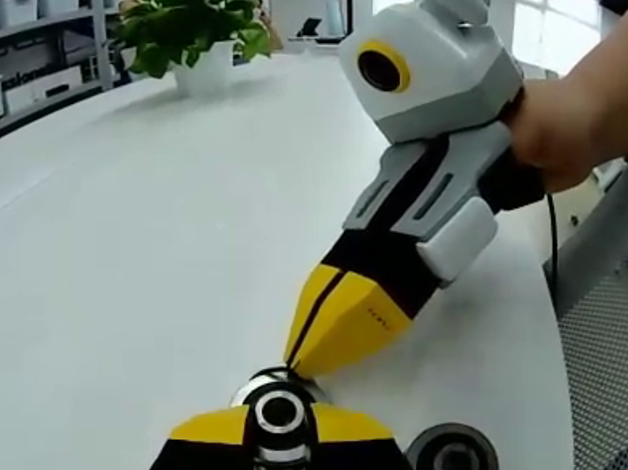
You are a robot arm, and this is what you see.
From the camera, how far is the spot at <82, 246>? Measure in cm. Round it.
23 cm
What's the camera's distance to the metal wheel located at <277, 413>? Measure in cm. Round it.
12 cm
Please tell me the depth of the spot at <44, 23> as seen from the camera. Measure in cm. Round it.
122 cm
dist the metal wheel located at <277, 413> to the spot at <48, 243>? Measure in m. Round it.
0.26 m
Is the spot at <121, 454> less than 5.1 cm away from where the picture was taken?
no
